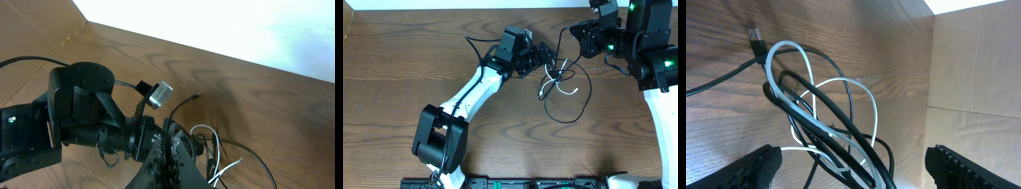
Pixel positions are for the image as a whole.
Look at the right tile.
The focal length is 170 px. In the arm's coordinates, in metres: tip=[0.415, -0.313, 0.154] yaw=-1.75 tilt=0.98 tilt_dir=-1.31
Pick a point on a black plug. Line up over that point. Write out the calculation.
Black plug: pixel (754, 36)
Where the gripper would land: (739, 115)
Error right in the image ≈ 0.018 m
Error up in the image ≈ 0.091 m
Image right, in the arm's axes = (cos(yaw), sin(yaw)) = (cos(-1.75), sin(-1.75)) = (-0.178, -0.984)
Image up, in the arm's axes = (-sin(yaw), cos(yaw)) = (0.984, -0.178)
Move = error right · image right + error up · image up = 0.018 · (-0.178, -0.984) + 0.091 · (0.984, -0.178) = (0.086, -0.034) m
Target = tip + move = (0.415, -0.313) + (0.086, -0.034) = (0.501, -0.347) m
Distance to move = √(0.086² + (-0.034)²) = 0.092 m
Already lined up (within 0.02 m)? 0.092 ≥ 0.02, so no
